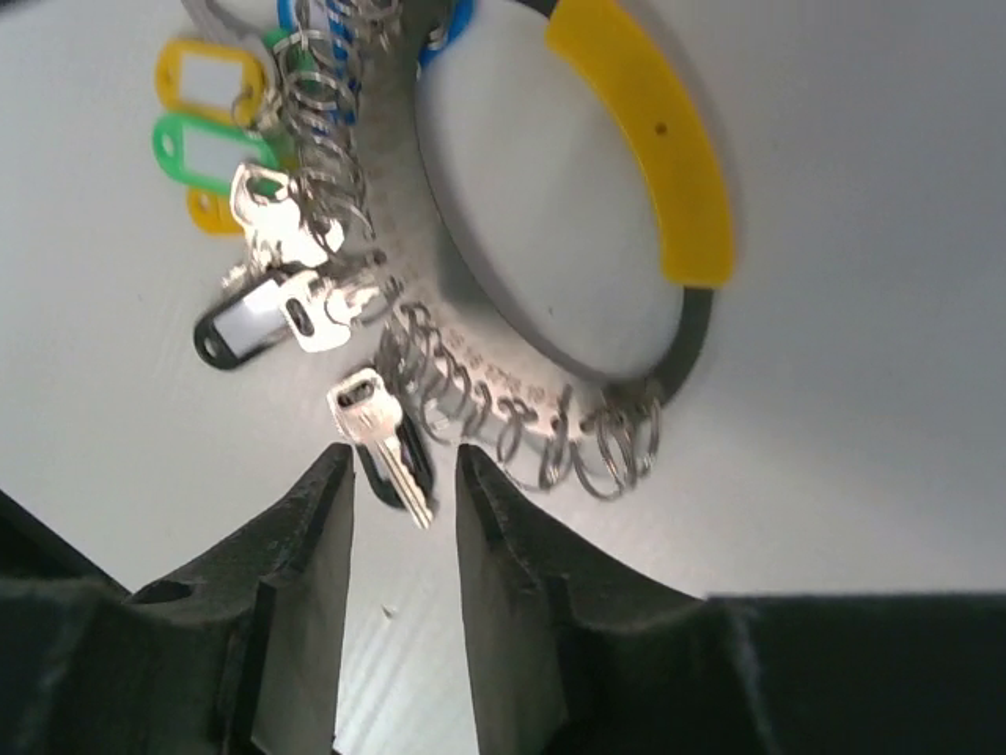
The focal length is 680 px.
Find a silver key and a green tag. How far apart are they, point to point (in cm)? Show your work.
Silver key: pixel (365, 408), depth ≈ 21.8 cm
Green tag: pixel (203, 148), depth ≈ 21.4 cm
Offset across the image ≈ 9.7 cm
Depth offset = 21.8 - 21.4 = 0.4 cm
Distance = √(offset across the image² + depth offset²) = √(9.7² + 0.4²) = 9.7 cm
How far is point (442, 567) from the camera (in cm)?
22.1
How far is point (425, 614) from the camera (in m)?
0.228
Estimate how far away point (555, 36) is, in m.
0.168
